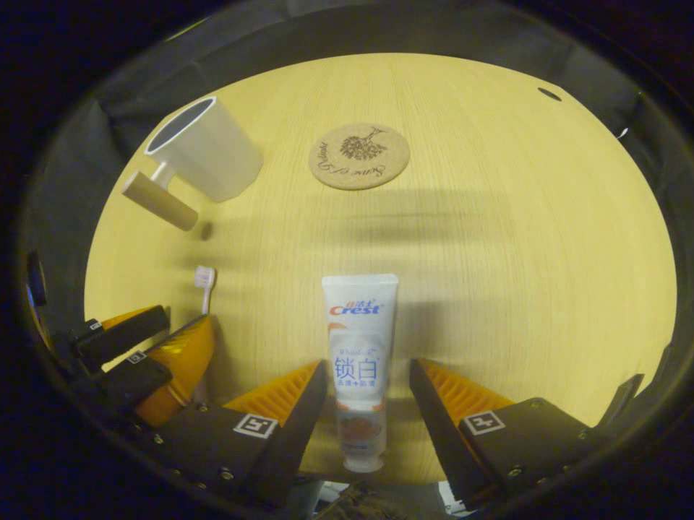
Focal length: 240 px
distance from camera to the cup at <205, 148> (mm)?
Approximately 135 millimeters.

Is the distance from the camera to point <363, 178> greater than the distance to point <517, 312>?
Yes.

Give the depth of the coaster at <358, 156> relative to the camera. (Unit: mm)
Approximately 183 millimeters.

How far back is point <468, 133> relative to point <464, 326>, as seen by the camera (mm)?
Approximately 41 millimeters.

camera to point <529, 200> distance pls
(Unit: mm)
Approximately 147 millimeters.

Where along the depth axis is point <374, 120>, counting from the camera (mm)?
Approximately 200 millimeters.

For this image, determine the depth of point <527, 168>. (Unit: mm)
Approximately 154 millimeters.

